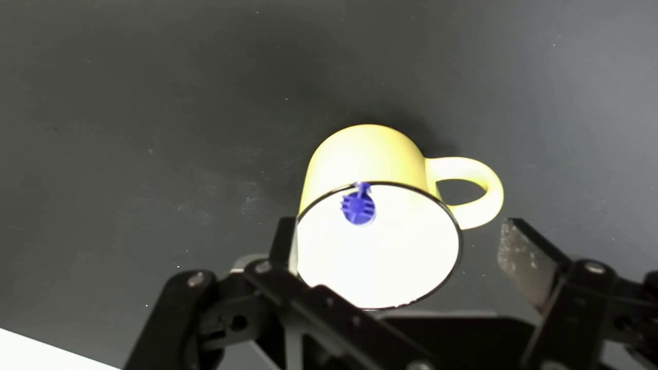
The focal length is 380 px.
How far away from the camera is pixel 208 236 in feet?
1.047

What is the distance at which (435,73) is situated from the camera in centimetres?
23.9

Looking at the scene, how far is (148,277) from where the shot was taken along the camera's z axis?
0.349 m

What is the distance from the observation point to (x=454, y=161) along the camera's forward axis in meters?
0.253

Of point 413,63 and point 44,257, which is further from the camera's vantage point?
point 44,257

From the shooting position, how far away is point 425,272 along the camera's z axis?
0.699 feet

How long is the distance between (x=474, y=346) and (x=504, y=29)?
202mm

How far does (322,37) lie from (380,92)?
51 millimetres

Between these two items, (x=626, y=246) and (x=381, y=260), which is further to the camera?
(x=626, y=246)

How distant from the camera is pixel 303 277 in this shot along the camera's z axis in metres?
0.217

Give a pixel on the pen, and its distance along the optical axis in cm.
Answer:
(358,206), 17.2 cm

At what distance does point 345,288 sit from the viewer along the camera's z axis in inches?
8.66

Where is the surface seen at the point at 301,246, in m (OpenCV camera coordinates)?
(-0.016, 0.033, 0.207)

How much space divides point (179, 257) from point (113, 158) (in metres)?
0.103

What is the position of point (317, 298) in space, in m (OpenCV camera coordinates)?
(-0.003, 0.027, 0.093)

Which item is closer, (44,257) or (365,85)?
(365,85)

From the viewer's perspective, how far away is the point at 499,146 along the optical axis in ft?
0.869
